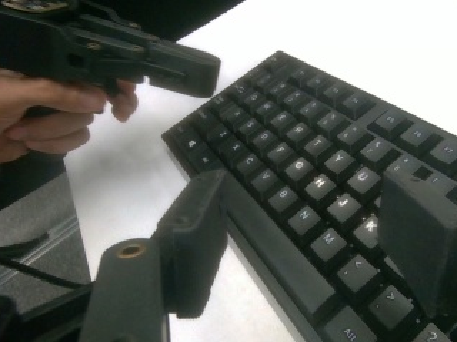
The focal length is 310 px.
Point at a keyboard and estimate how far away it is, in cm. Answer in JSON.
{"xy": [307, 138], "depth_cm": 19.7}
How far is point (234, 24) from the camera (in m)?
0.38
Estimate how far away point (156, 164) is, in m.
0.26
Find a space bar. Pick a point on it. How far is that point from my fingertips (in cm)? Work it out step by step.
Where the fingertips would meet: pixel (299, 189), depth ≈ 11.2 cm
Space bar: pixel (310, 291), depth ≈ 13.9 cm
Ahead = object depth − fingertip depth = 13.9 − 11.2 = 2.7 cm
Right of the fingertips ≈ 0.7 cm
Down from the fingertips ≈ 4.8 cm
Straight-line distance = √(ahead² + right² + down²) = √(2.7² + 0.7² + 4.8²) = 5.6 cm
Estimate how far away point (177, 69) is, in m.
0.19
